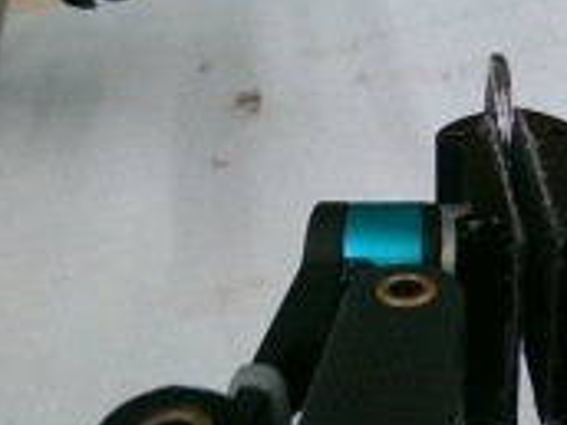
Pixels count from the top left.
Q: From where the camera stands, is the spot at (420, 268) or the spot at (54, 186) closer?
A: That's the spot at (420, 268).
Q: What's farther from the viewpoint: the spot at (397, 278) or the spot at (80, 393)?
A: The spot at (80, 393) is further.
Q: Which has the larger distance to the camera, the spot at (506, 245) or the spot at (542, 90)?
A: The spot at (542, 90).
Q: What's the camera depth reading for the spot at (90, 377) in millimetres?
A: Close to 353 mm.
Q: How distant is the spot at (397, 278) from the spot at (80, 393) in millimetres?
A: I get 301 mm.
